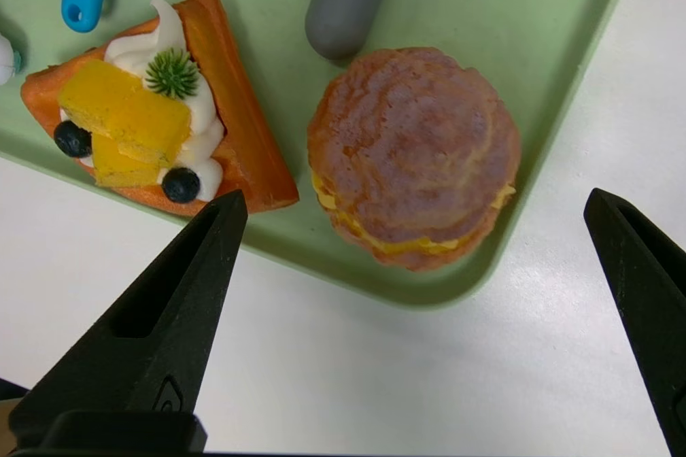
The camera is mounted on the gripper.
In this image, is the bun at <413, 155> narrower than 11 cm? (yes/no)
yes

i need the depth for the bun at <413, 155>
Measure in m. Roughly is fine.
The bun at <413, 155> sits about 0.13 m away.

